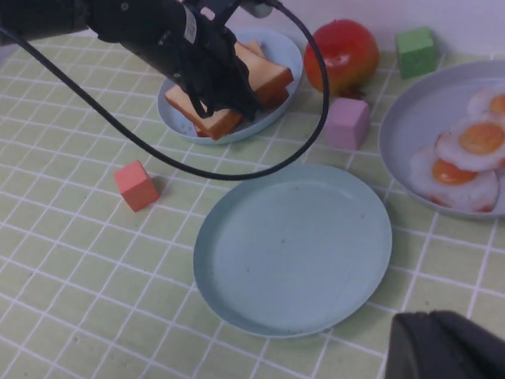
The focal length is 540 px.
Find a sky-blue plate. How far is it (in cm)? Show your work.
Location: (291, 254)
Edges: (197, 286), (389, 219)
Apparent size = √((389 - 197)² + (286 - 219)²) = 203 px
Physical size ≈ 18.5 cm
Depth = focal length · physical size / apparent size = 540 · 18.5 / 203 = 49.2 cm
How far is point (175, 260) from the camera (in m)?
0.551
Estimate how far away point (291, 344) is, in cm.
46.0
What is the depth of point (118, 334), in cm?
52.3
